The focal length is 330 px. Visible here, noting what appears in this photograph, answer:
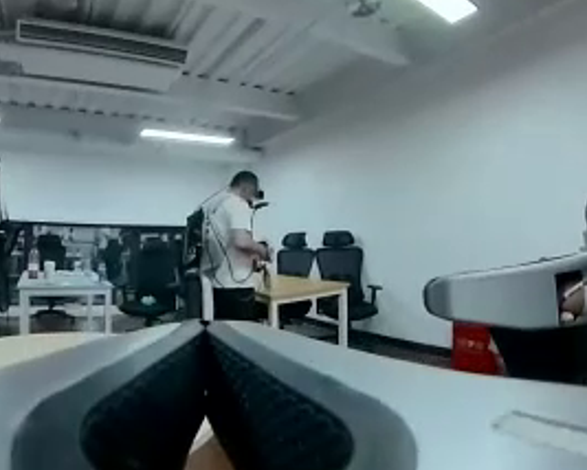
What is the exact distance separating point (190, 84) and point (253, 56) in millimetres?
853

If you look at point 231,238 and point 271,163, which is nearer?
point 231,238

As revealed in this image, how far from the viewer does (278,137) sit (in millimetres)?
5035

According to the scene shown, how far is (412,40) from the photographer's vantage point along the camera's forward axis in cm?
295.9

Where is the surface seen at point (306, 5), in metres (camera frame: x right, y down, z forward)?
(0.181, -1.719, 2.181)

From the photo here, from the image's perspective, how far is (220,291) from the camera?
2114 millimetres

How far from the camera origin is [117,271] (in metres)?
4.87

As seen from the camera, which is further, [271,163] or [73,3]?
[271,163]

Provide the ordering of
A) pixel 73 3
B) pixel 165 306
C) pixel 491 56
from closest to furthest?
1. pixel 73 3
2. pixel 491 56
3. pixel 165 306

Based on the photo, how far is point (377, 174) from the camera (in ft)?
12.27

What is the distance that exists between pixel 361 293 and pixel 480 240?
1365 millimetres

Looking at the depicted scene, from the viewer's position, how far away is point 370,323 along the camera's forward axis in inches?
152.28

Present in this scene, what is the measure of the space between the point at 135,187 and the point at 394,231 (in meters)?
3.81

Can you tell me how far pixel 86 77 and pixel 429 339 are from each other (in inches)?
164.38

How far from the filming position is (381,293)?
377.6 cm

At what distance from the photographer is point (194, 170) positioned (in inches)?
211.33

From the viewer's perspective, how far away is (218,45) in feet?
9.34

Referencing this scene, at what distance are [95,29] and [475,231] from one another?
3667mm

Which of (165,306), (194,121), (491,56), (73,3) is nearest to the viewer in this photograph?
(73,3)

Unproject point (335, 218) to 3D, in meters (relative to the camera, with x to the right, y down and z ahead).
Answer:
(0.523, -0.199, 4.253)

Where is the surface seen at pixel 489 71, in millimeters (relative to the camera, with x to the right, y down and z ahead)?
(1790, -1327, 2626)

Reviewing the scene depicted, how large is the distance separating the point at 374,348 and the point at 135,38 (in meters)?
3.78

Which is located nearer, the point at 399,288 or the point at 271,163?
the point at 399,288
